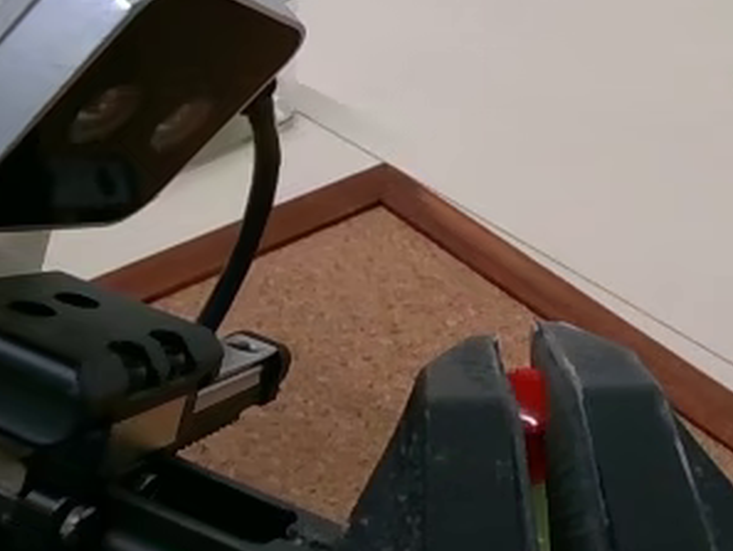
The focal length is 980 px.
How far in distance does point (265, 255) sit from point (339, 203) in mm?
37

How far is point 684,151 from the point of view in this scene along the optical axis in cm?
40.7

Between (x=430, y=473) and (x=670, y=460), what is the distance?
18 mm

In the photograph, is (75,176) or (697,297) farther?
(697,297)

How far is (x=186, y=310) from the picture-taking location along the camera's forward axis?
0.288 metres

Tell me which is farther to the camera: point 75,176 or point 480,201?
point 480,201

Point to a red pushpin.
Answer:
[529, 394]

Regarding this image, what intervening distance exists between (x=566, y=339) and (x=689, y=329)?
23.4 cm

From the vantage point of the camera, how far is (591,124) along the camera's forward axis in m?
0.420

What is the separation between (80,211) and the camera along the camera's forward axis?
12.2 cm

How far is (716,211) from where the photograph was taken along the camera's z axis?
369 mm

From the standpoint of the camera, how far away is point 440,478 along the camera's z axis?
70 mm

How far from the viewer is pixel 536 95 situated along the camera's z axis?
438 mm

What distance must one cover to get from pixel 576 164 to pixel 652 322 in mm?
99

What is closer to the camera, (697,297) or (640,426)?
(640,426)

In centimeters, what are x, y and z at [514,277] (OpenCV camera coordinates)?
(4.7, 0.1, 30.6)

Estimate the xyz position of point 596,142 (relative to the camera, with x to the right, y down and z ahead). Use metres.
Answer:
(0.098, -0.056, 0.407)

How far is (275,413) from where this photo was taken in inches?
10.08
